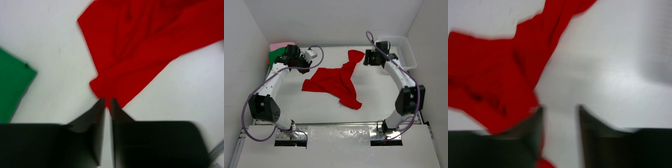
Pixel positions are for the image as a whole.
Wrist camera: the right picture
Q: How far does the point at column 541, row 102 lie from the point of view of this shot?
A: About 346 mm
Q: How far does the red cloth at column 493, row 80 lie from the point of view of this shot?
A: About 363 mm
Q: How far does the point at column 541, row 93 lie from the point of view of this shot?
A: About 344 mm
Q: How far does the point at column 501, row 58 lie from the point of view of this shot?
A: About 355 mm
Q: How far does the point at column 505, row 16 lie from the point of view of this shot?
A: About 343 mm
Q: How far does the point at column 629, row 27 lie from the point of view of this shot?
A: About 294 mm
